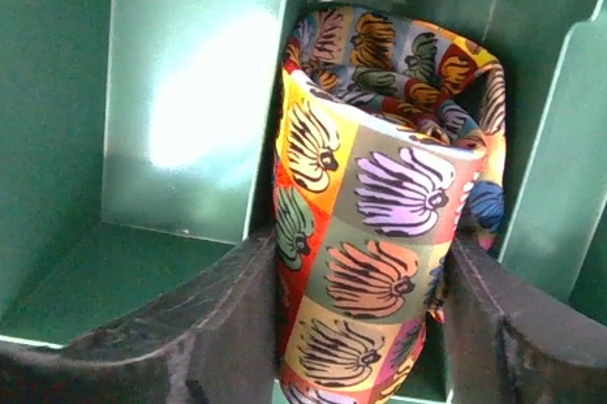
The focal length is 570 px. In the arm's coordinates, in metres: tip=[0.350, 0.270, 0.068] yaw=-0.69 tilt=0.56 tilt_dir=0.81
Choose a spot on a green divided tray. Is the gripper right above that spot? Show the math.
Green divided tray: pixel (46, 85)
Where the gripper would land: (361, 235)
Error right in the picture ~ -0.082 m
Error up in the picture ~ 0.038 m
Picture right, in the arm's axes = (cos(yaw), sin(yaw)) = (cos(-0.69), sin(-0.69)) = (0.771, -0.637)
Picture up, in the arm's axes = (-sin(yaw), cos(yaw)) = (0.637, 0.771)
Move = error right * picture right + error up * picture up = -0.082 * (0.771, -0.637) + 0.038 * (0.637, 0.771) = (-0.039, 0.082) m
Goal = tip + move = (0.350, 0.270) + (-0.039, 0.082) = (0.311, 0.352) m
Distance to move = sqrt((-0.039)**2 + 0.082**2) = 0.091 m
Lined up (within 0.02 m)? 0.091 >= 0.02, so no
